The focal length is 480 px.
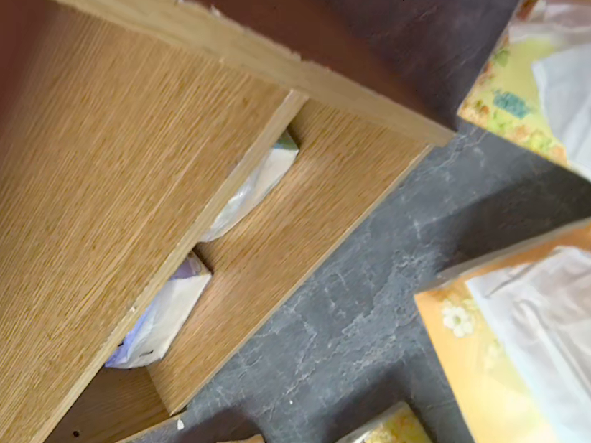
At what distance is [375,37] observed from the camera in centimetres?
33.3

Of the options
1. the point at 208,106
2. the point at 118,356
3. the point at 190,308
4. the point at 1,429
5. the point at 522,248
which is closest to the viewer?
the point at 208,106

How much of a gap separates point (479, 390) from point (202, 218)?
0.521 ft

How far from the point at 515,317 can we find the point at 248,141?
13.8 centimetres

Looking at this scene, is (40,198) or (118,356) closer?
(40,198)

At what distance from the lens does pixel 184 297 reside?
1.213 feet

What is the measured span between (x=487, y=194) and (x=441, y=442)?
0.474 ft

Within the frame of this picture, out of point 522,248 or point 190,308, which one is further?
point 190,308

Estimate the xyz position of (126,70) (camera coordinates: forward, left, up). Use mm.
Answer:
(205, 75, 62)

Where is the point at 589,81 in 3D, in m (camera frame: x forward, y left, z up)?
(0.186, -0.105, 0.047)

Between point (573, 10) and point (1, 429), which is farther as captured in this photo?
point (1, 429)

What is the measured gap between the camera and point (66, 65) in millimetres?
229

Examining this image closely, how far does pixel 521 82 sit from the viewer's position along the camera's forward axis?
0.238m

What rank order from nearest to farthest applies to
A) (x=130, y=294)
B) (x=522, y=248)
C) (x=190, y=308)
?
(x=130, y=294)
(x=522, y=248)
(x=190, y=308)

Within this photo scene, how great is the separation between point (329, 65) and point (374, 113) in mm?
44

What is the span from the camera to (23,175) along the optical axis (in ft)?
0.831

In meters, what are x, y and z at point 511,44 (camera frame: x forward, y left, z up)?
(0.240, -0.100, 0.078)

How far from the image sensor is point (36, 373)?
0.827 feet

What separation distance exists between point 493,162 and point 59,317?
0.256 metres

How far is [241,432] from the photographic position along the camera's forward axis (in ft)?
1.295

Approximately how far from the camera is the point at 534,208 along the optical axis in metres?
0.286

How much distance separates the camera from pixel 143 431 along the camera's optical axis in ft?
1.265

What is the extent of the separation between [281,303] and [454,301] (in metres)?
0.141
